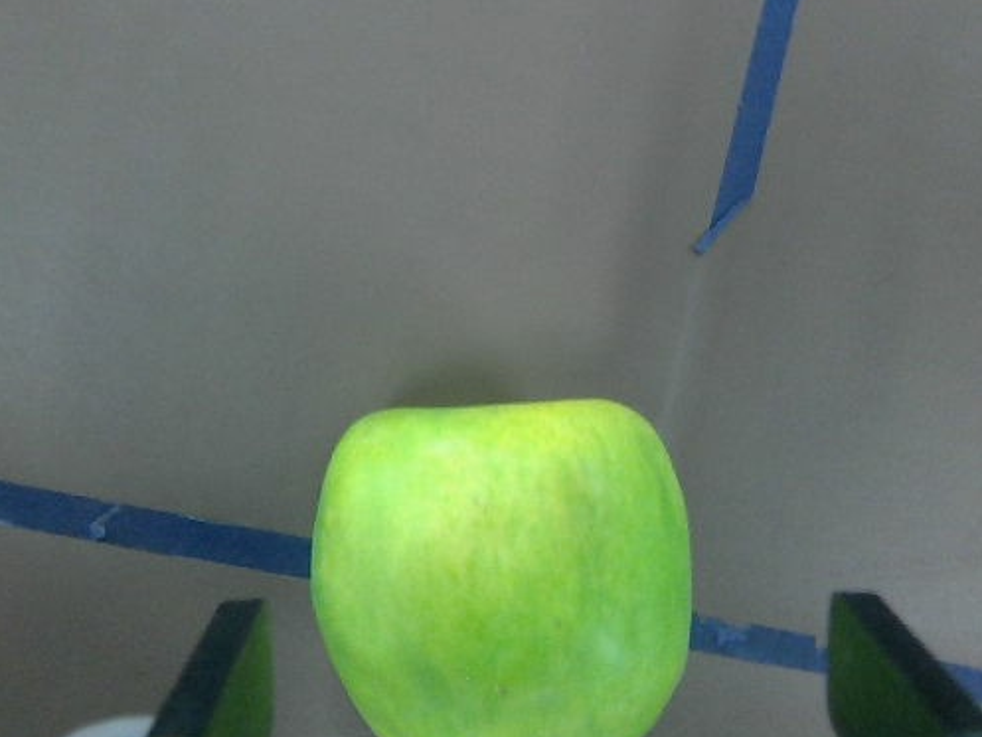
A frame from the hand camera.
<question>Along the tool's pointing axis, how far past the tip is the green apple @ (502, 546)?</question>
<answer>0.019m.</answer>
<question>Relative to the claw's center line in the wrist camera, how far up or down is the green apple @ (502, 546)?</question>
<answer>Up 0.005m.</answer>
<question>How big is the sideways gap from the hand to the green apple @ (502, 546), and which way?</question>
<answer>Left 0.007m.</answer>
